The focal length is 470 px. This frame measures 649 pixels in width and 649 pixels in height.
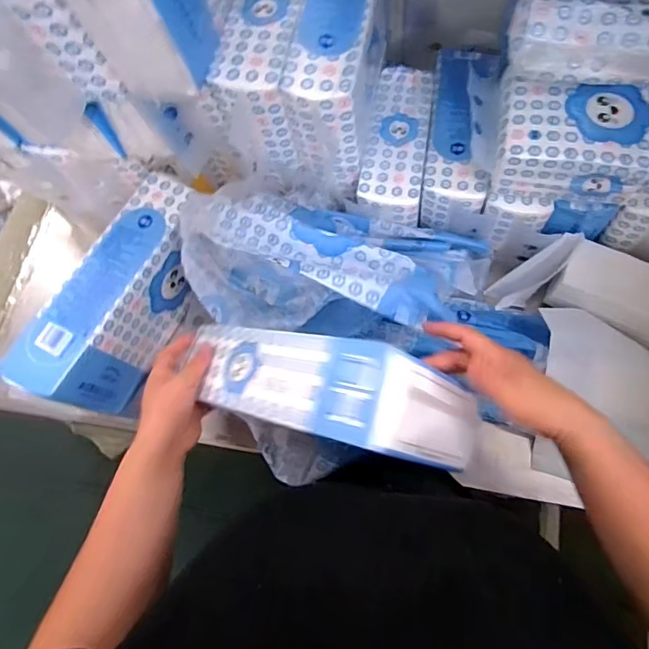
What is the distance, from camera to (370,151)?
0.636m

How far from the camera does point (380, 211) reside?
0.634m

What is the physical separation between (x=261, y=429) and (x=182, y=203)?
330mm

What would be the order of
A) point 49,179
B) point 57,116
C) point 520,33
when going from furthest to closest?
point 49,179 → point 57,116 → point 520,33

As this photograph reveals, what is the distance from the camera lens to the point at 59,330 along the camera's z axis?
2.005ft

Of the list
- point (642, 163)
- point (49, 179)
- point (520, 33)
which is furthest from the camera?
point (49, 179)

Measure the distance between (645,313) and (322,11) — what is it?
0.584 meters

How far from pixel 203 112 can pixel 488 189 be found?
39.6 centimetres

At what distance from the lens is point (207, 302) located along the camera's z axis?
0.643 metres

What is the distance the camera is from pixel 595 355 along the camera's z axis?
24.91 inches

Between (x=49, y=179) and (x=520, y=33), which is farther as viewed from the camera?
(x=49, y=179)

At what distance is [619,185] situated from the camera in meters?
0.523

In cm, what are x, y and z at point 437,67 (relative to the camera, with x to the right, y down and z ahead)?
(17.4, -39.6, 65.9)

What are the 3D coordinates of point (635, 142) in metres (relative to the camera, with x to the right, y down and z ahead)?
(0.359, -0.210, 0.487)

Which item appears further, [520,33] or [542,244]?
[542,244]

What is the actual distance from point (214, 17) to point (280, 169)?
0.734 ft

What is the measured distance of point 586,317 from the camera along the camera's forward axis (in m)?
0.633

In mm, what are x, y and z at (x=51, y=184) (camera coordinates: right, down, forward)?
(-442, -234, 774)

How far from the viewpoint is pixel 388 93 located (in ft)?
2.159

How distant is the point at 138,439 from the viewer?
0.522m

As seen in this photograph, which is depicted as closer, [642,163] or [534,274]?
[642,163]

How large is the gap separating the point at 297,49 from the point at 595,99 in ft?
1.189

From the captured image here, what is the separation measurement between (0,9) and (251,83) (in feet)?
0.746
